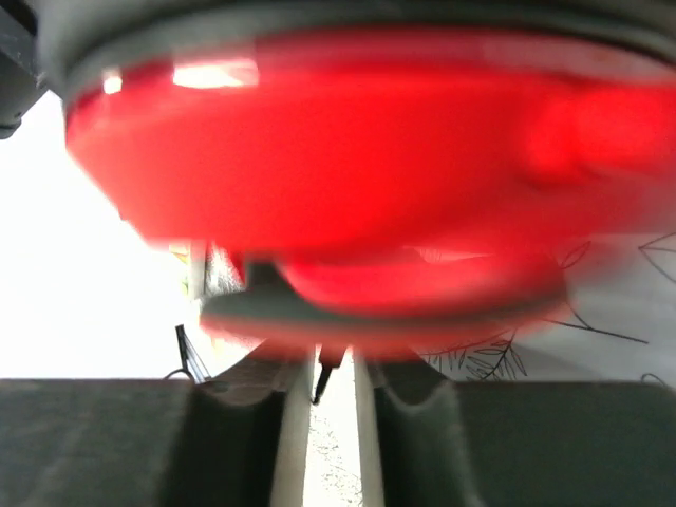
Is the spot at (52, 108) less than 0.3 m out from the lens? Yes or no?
No

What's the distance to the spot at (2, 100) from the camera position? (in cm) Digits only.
14.9

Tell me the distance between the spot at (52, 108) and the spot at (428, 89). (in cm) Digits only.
76.4

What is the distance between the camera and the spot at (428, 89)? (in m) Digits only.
0.043

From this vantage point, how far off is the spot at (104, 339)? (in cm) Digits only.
71.3

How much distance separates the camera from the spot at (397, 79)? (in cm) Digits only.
4.3

